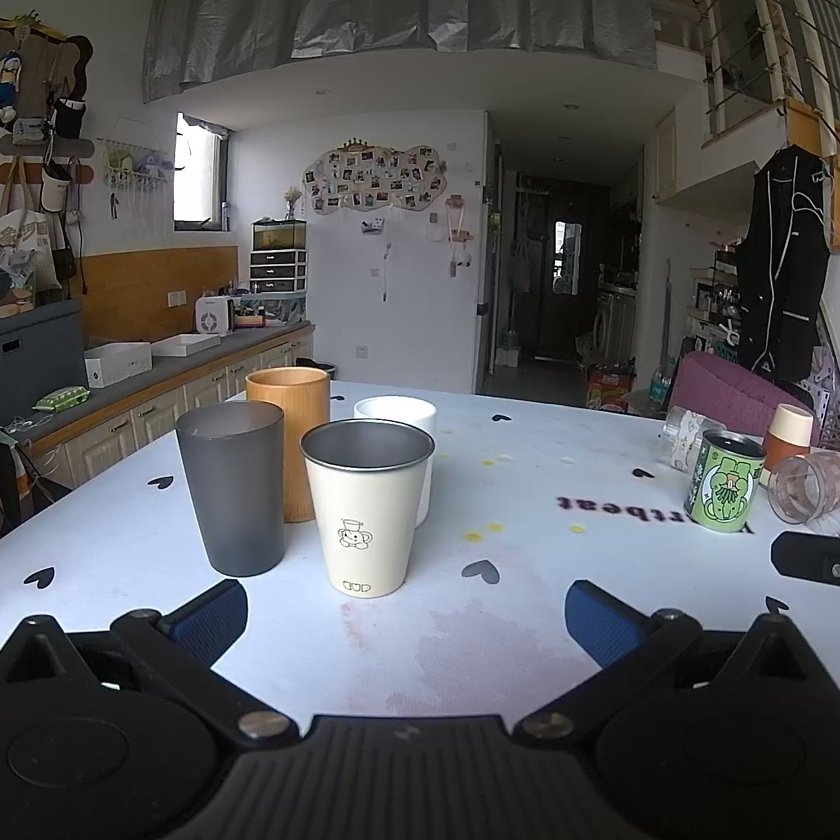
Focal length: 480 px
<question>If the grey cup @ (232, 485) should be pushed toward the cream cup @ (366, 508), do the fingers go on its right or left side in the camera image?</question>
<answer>left</answer>
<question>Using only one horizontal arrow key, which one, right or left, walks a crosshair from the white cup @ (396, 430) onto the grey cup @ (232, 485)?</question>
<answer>left</answer>
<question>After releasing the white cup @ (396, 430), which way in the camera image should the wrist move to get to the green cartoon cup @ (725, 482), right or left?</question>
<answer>right</answer>
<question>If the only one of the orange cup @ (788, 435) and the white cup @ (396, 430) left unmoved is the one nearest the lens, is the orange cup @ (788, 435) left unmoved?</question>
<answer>no</answer>
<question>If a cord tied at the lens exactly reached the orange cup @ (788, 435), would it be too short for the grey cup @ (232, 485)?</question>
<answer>no</answer>
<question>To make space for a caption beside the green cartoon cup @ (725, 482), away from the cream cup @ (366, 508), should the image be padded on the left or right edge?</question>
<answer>right</answer>
